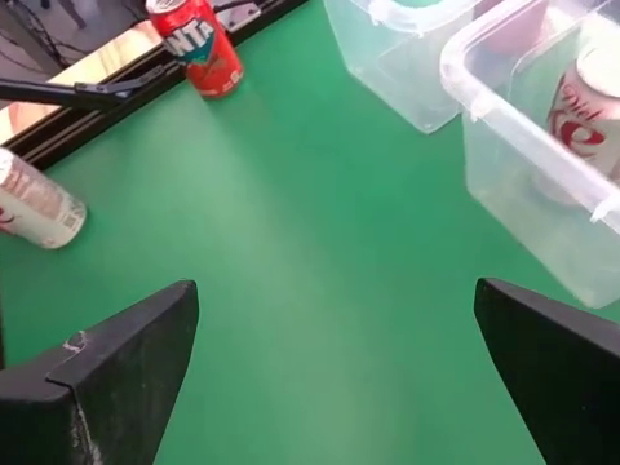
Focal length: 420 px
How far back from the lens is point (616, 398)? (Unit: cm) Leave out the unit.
6.9
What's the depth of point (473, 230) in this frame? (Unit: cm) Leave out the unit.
35.7
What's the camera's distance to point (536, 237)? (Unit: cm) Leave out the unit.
31.7
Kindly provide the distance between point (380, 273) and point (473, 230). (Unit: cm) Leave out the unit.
8.7
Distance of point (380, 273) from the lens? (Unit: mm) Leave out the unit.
362
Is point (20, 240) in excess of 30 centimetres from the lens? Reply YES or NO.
YES
